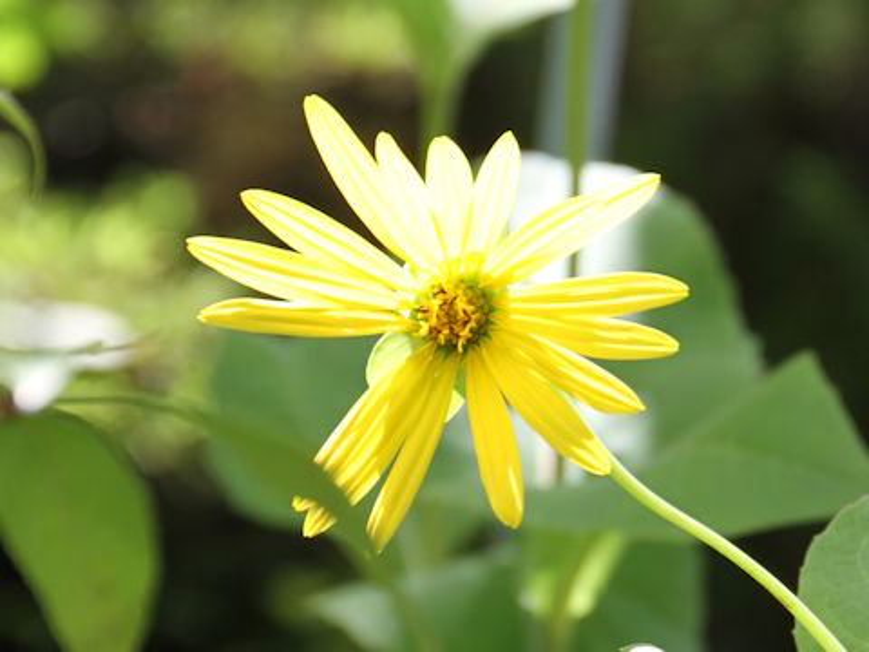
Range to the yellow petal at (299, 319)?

roughly 23.8 centimetres

